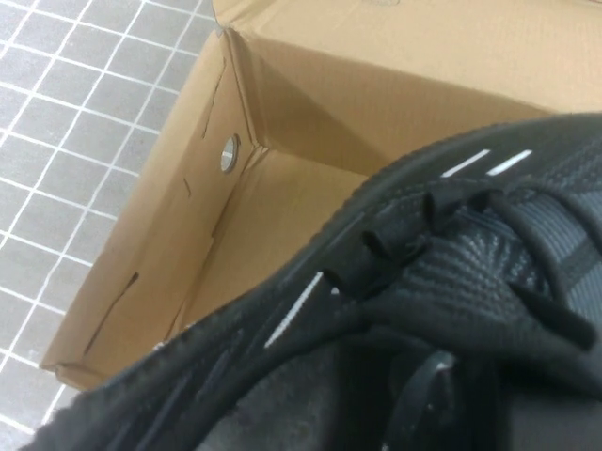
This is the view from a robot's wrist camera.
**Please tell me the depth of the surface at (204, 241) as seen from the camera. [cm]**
About 39.9 cm

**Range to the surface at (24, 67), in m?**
About 0.500 m

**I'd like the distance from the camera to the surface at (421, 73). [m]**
About 0.308 m

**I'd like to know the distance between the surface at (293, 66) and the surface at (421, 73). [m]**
About 0.078 m

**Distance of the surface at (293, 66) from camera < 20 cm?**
No

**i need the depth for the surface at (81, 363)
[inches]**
About 10.8 in

